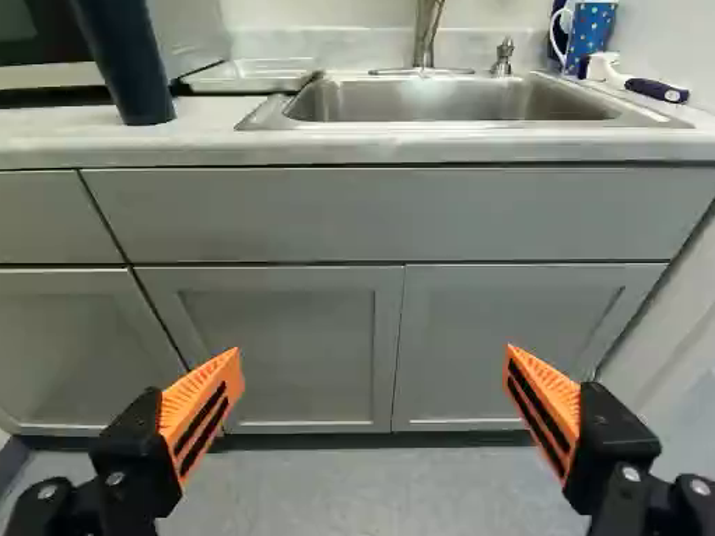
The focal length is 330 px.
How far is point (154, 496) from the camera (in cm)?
11.1
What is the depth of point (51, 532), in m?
0.091
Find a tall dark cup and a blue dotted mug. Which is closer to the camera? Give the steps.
Tall dark cup: pixel (109, 6), depth ~ 38.8 cm
Blue dotted mug: pixel (591, 16), depth ~ 70.1 cm
Depths: 38.8 < 70.1
Closer to the camera: tall dark cup
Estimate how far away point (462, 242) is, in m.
0.520
